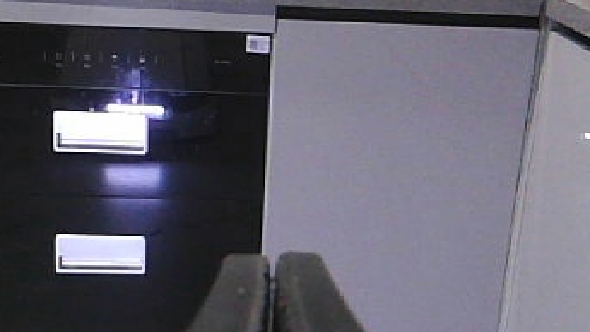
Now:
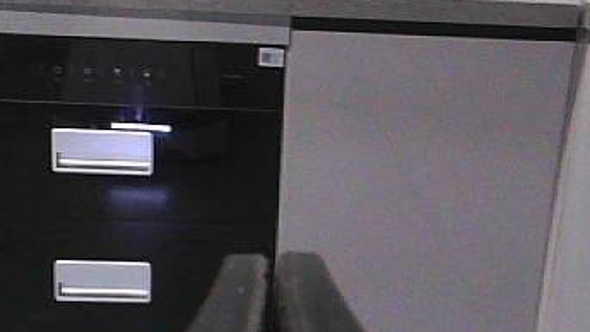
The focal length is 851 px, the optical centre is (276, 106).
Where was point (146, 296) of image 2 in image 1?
[141, 268]
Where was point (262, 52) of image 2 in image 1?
[249, 39]
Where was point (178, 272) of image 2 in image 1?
[171, 245]
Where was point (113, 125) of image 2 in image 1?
[111, 108]
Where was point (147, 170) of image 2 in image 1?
[142, 149]
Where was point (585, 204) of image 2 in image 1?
[547, 179]
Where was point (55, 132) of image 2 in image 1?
[57, 115]
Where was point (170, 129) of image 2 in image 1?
[163, 111]
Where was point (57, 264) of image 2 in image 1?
[58, 238]
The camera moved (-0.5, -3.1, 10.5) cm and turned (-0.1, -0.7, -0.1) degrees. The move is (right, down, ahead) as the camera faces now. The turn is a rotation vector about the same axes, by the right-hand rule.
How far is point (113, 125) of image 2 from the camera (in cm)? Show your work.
In image 1: (111, 108)
Lens distortion: small
Corrected for the turn = (111, 108) rotated by (0.1, 0.7, 0.1) degrees = (122, 106)
Disparity in y = 106 - 125 = -19 px
Pixels from centre = 106 - 106 = 0 px
Depth = (focal length × move down - pixels from centre × move ahead) / disparity = (851 × (-3.1) - 0 × 10.5) / (-19) = (-2638.1 - 0) / (-19) = -2638.1 / (-19) = 138.8 cm
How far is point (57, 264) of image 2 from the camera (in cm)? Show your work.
In image 1: (58, 238)
Lens distortion: small
Corrected for the turn = (58, 238) rotated by (0.1, 0.7, 0.1) degrees = (69, 236)
Disparity in y = 236 - 264 = -28 px
Pixels from centre = 236 - 106 = 130 px
Depth = (focal length × move down - pixels from centre × move ahead) / disparity = (851 × (-3.1) - 130 × 10.5) / (-28) = (-2638.1 - 1365) / (-28) = -4003.1 / (-28) = 143.0 cm
